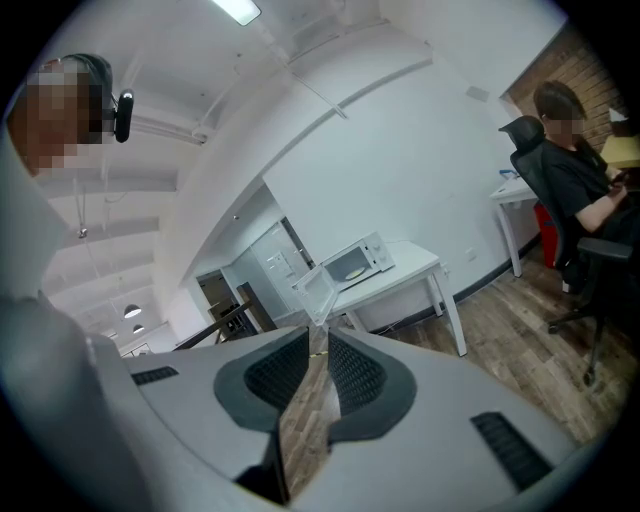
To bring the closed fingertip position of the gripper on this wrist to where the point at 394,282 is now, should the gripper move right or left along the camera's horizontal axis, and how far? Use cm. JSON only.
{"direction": "right", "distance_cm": 41.3}

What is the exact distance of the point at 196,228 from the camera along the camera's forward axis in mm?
2145

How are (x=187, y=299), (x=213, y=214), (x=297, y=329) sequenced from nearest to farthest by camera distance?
(x=297, y=329) → (x=213, y=214) → (x=187, y=299)

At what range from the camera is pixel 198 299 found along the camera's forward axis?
352.1cm

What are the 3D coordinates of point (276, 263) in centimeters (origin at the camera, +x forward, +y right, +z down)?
(429.3, -122.0, 18.6)

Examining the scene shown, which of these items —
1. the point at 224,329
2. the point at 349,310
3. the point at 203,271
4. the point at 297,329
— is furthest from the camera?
the point at 203,271

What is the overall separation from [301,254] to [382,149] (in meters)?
3.16

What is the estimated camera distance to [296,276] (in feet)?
13.67

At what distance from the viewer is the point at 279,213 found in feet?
12.50

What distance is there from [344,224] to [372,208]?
29.3 cm

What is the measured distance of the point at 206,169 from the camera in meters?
1.82

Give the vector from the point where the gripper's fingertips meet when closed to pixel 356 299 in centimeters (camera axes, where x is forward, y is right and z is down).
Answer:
(75.0, 22.8, 19.6)

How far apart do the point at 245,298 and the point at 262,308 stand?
31.3 centimetres

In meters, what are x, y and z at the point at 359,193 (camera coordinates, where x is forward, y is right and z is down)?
(1.281, 0.367, -0.573)

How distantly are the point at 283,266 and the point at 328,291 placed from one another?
11.111ft

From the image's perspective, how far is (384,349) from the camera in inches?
2.82

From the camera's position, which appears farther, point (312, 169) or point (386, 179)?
point (312, 169)

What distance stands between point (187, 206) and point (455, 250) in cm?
384.4

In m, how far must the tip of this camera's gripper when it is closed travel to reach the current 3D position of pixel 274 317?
5.24

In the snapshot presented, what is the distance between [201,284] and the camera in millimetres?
3871

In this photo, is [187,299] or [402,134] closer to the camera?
[402,134]

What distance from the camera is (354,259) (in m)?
1.04

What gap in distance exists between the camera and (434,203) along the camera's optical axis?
3.542 feet

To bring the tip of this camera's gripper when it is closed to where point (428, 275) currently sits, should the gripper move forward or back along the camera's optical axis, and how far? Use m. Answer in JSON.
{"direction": "forward", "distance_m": 0.599}

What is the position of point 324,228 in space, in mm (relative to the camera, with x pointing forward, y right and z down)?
(1462, 57, -279)

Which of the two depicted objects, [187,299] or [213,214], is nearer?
[213,214]

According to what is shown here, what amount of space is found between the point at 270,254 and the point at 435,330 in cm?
410.8
